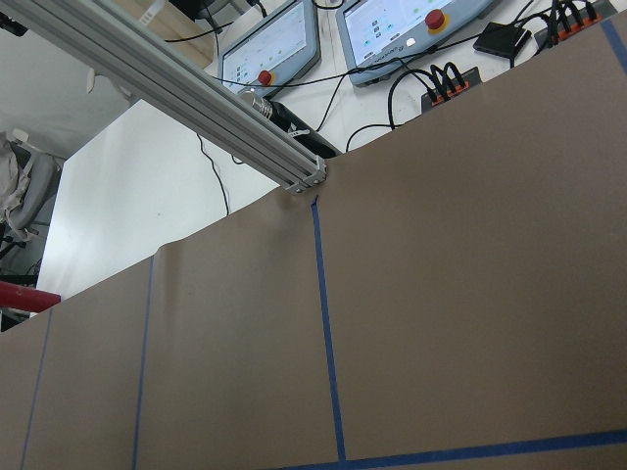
Find the depth of the surface at (499, 54).
Around 67.1 cm

Estimate how far the surface at (55, 340) lies from the surface at (499, 54) in the physical scene.
Around 106.3 cm

Can you tell how much farther the camera is from the surface at (55, 340) than from the surface at (504, 292)?
Around 57.1 cm

